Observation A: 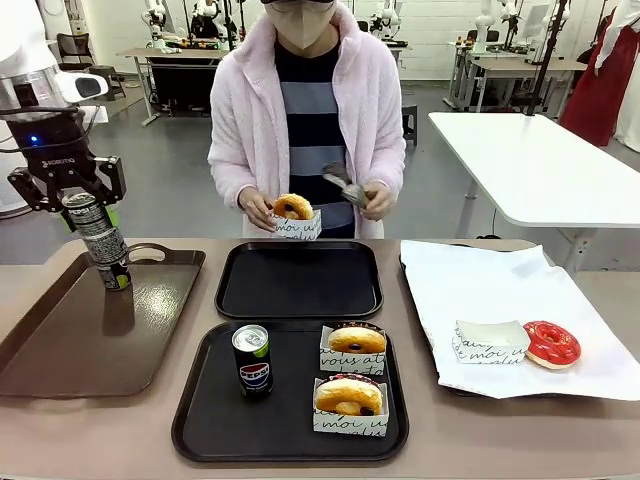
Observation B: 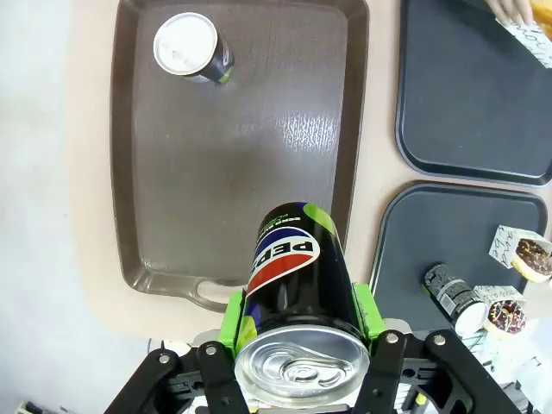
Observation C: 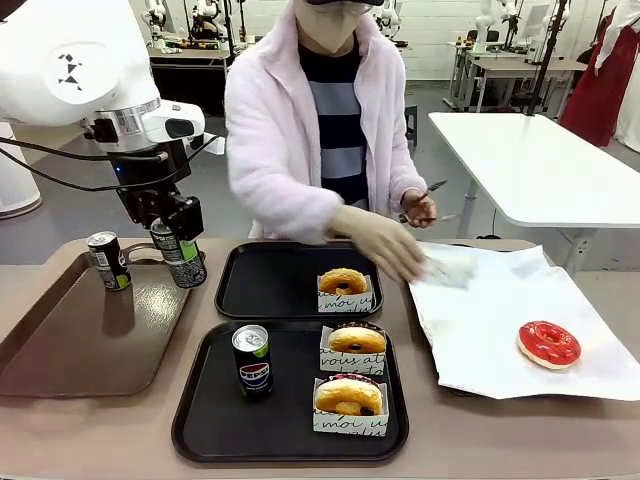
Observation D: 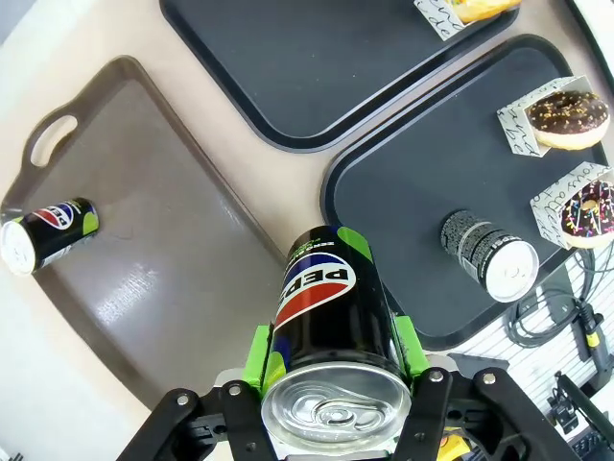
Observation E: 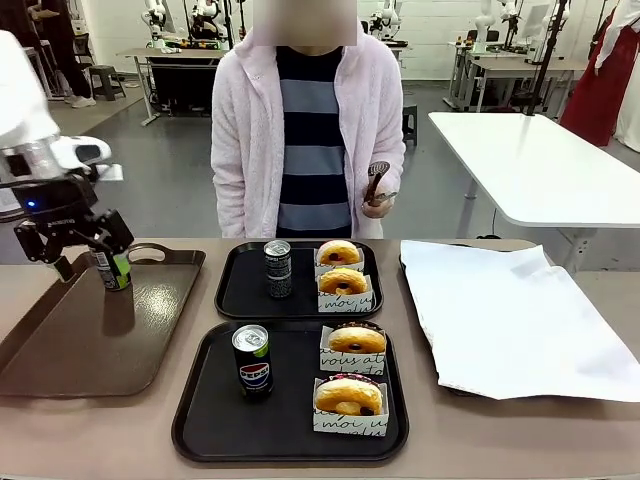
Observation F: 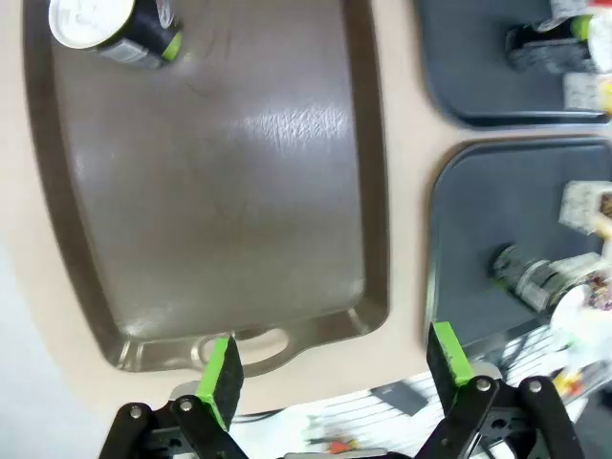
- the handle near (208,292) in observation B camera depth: 16.1 inches.
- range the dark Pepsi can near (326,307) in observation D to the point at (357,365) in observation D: 1.1 inches.
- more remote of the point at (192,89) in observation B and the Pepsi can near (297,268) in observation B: The point at (192,89) in observation B.
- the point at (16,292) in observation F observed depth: 10.5 inches.
